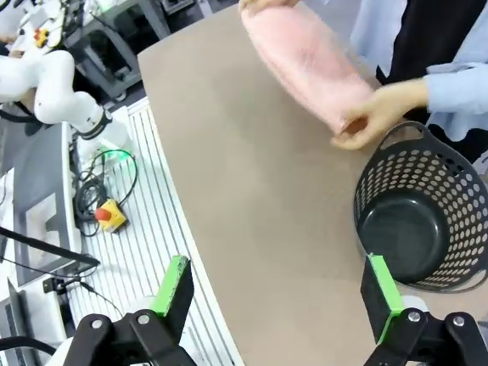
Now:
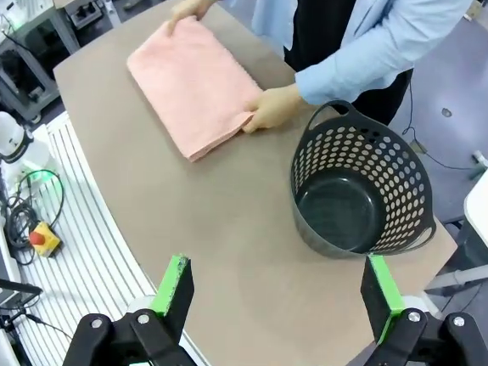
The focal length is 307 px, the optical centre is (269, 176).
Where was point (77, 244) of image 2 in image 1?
[142, 225]
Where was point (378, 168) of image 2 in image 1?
[449, 196]
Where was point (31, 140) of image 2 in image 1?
[110, 121]
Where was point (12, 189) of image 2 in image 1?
[86, 164]
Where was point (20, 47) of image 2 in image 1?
[108, 29]
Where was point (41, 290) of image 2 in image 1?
[98, 263]
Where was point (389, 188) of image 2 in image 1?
[457, 218]
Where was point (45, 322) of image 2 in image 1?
[97, 292]
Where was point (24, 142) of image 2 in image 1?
[102, 122]
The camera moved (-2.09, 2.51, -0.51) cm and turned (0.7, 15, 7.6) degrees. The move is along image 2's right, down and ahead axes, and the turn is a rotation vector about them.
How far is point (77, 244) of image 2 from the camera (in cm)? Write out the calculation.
Same point in image 1: (142, 225)
Lens distortion: too large to triangulate
Depth by eye: about 75.6 cm
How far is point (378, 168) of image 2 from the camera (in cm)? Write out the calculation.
Same point in image 1: (449, 196)
Lens distortion: too large to triangulate
Depth by eye: about 60.2 cm
